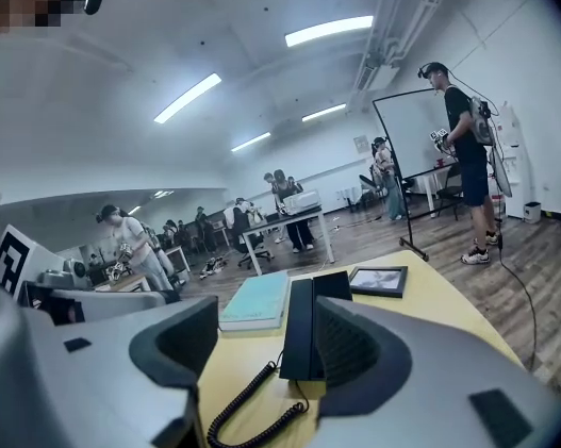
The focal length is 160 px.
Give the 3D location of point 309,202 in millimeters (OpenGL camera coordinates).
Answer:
(372, 274, -2056)

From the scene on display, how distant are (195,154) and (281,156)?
2.58 m

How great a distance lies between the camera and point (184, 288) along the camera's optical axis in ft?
8.97

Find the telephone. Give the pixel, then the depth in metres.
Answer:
[300, 329], 0.233 metres

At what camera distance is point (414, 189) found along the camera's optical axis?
335.5 centimetres

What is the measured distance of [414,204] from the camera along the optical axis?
284.2 centimetres

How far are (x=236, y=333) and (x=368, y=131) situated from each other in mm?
5936

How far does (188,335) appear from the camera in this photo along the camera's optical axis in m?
0.06

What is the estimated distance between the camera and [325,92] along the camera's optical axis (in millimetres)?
3502

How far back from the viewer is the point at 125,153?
222.2 cm

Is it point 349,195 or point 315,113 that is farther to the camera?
point 349,195

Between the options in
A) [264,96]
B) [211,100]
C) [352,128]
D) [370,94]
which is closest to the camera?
[211,100]

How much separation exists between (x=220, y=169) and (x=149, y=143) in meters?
2.52

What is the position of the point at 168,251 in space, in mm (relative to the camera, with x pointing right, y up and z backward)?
(-2629, -672, -3263)

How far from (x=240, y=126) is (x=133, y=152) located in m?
2.66

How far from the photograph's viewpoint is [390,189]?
2.59m

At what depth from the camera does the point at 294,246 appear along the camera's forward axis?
116.38 inches

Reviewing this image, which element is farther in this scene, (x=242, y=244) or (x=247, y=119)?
(x=247, y=119)
